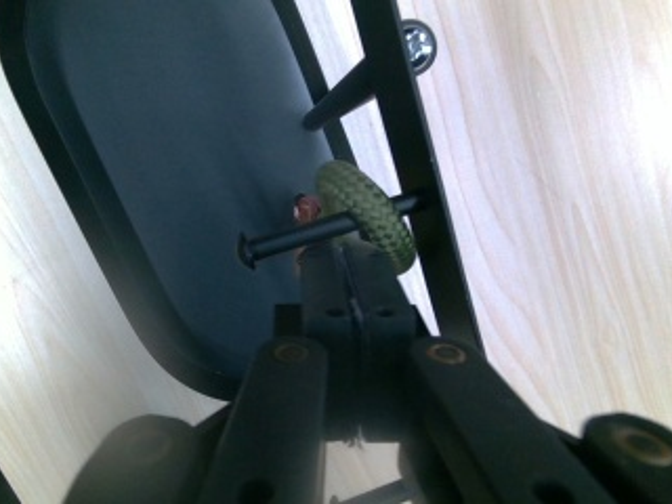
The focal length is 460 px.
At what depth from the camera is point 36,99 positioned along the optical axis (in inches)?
9.69

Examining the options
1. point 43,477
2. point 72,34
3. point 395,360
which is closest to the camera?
point 395,360

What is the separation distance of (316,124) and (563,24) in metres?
0.17

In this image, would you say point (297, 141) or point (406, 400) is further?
point (297, 141)

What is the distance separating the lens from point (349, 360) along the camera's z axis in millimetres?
81

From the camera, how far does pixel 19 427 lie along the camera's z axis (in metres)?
0.28

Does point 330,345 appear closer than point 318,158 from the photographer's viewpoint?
Yes

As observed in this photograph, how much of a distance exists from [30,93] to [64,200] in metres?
0.06

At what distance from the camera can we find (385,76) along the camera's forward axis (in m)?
0.10

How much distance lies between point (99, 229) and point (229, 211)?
0.08 metres

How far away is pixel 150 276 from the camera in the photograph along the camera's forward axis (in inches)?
10.94

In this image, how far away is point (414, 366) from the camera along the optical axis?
72 mm

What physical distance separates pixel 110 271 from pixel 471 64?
259 millimetres

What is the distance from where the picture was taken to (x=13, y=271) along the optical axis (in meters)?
0.26

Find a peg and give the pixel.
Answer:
[318, 227]

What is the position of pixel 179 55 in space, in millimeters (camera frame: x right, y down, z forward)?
(-90, -113, 254)

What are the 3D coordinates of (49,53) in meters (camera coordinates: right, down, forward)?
(-0.161, -0.112, 0.242)

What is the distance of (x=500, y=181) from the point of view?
1.010 ft
